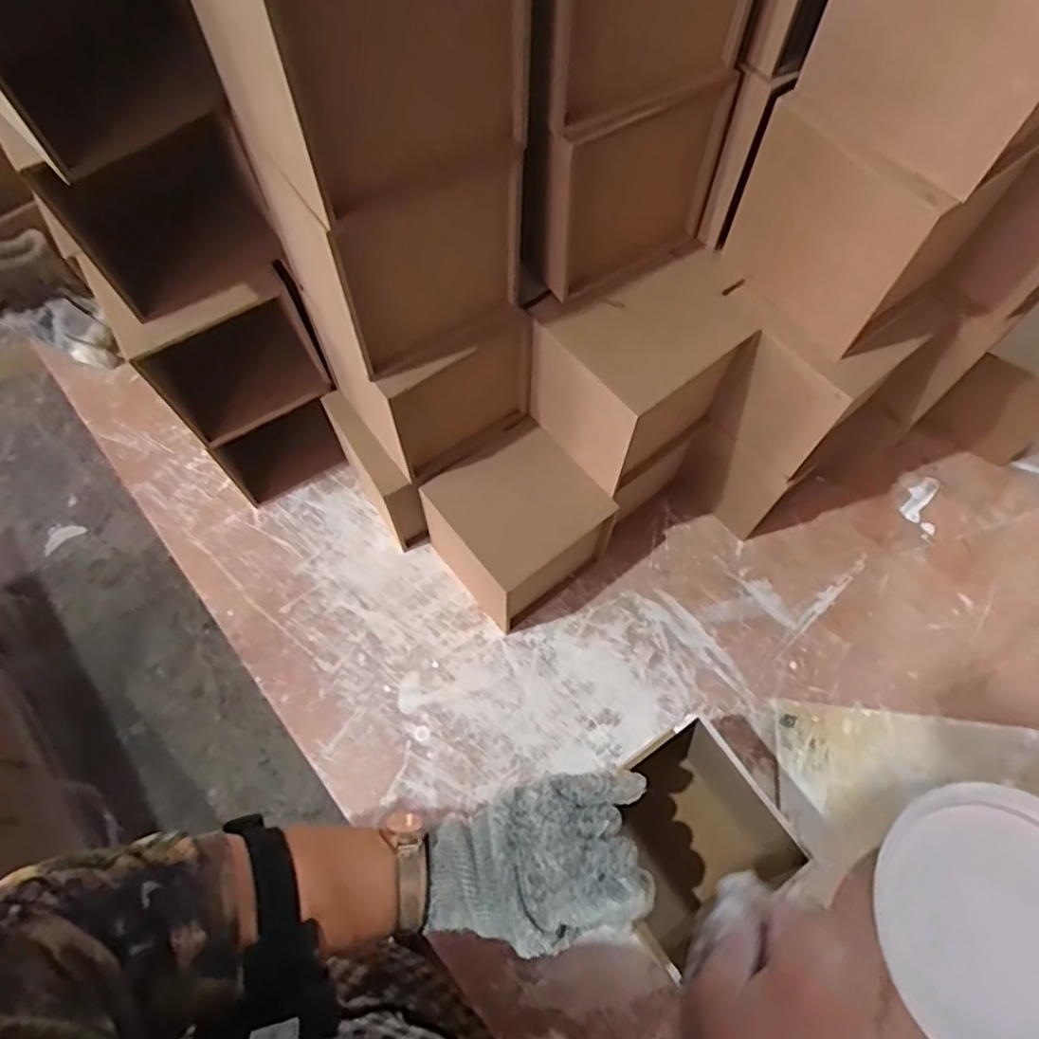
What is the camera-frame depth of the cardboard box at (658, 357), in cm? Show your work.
Opposite edges: (534, 418), (718, 255)
Real size across the line of sight: about 17.6 cm
Size in pixels = sqrt((718 - 534)^2 + (418 - 255)^2) = 246 px
Focal length: about 640 px
Depth = focal length * real size / size in pixels = 640 * 17.6 / 246 = 45.8 cm
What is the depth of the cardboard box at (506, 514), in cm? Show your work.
Opposite edges: (455, 576), (580, 467)
Real size across the line of sight: about 13.5 cm
Size in pixels = sqrt((580 - 455)^2 + (576 - 467)^2) = 166 px
Depth = focal length * real size / size in pixels = 640 * 13.5 / 166 = 52.0 cm
